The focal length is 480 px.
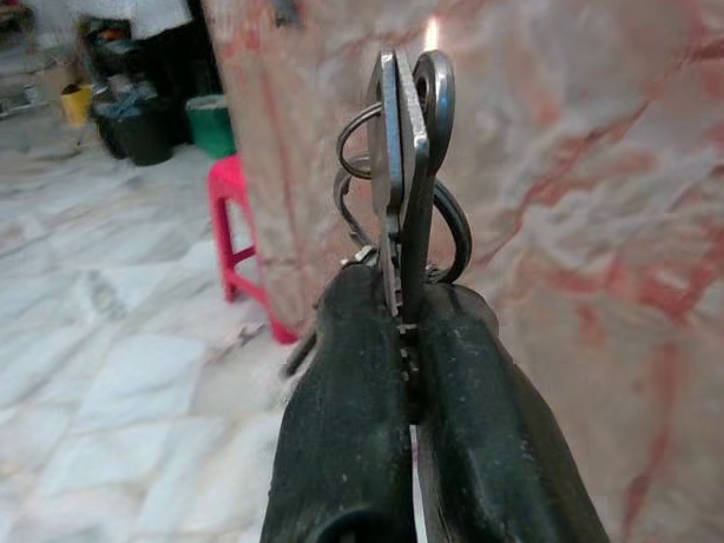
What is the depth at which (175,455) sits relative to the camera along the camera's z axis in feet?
3.434

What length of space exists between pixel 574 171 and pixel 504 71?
0.359 ft

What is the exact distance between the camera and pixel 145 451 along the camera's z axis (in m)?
1.060

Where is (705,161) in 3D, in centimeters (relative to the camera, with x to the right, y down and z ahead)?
(24.9, -8.0, 34.3)

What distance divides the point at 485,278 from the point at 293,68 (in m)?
0.377

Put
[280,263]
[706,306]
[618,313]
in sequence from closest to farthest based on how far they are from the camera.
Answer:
[706,306], [618,313], [280,263]

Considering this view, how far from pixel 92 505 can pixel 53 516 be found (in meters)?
0.072

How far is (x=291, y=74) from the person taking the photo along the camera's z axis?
0.649 metres

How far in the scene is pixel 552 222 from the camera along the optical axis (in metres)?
0.452

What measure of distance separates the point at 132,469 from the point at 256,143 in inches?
29.38

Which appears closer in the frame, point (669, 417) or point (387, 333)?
point (387, 333)

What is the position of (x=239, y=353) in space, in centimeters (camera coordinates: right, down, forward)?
(-32.7, 22.2, 129.7)

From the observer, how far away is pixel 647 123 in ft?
1.178

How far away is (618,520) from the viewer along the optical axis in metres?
0.553

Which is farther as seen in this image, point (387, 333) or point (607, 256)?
point (607, 256)

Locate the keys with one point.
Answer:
[402, 139]

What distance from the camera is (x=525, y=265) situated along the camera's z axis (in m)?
0.496

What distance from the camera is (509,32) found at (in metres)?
0.407
